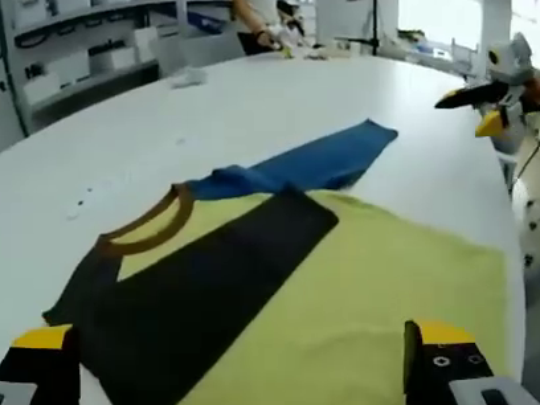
Please report the distance between the lens and the surface at column 109, row 95. [centimetres]
=> 220.9 centimeters
I want to know how far the surface at column 309, row 85 is from the camera. [centimetres]
=> 85.2 centimeters
How much farther away does the surface at column 56, row 27 sit than the surface at column 111, row 339, in centimetres?
=> 133.4 centimeters
Tell me the distance between the camera and the surface at column 180, row 20. [centimetres]
=> 200.9 centimeters
How far from the surface at column 109, row 95 is the surface at column 111, row 339, in centimetres?
=> 268.9 centimeters
how far away is the surface at column 76, row 311 from the camera in this shot
[centimetres]
=> 20.8 centimeters
Quick one: depth of the surface at column 406, row 245, in centimetres?
=> 29.1 centimeters
